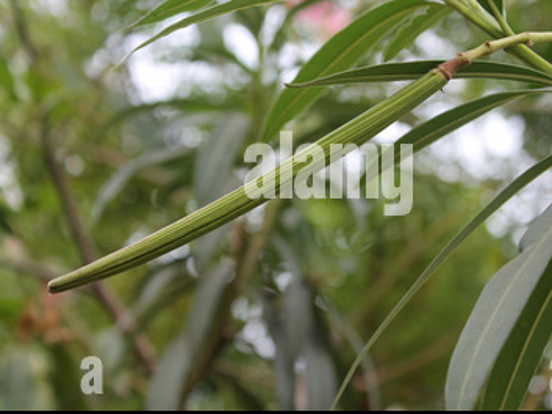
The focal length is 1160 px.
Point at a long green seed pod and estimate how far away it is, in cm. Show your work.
Location: (272, 177)
Opposite edges: (50, 289), (460, 64)
Apparent size = √((460 − 50)² + (289 − 64)²) = 468 px
Physical size ≈ 14.1 cm
Distance from the camera = focal length × physical size ÷ apparent size = 1160 × 14.1 ÷ 468 = 34.9 cm
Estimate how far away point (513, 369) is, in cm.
44.3
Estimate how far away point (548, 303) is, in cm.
43.9
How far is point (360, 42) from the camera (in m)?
0.467
